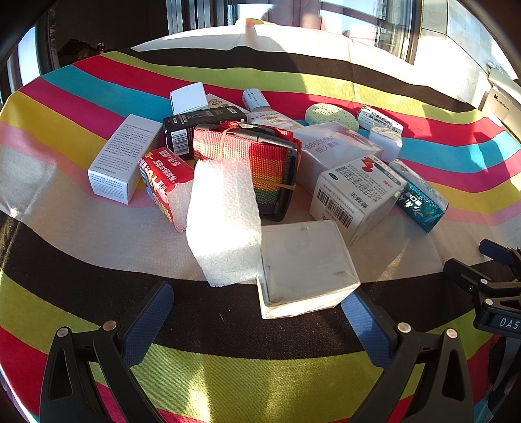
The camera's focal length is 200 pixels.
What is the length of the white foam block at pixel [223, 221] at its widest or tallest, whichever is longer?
Roughly 0.066 metres.
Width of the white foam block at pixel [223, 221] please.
Roughly 0.029 metres.
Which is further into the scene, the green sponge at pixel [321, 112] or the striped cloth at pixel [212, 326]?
The green sponge.
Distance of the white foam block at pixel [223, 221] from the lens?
Roughly 0.076 metres.
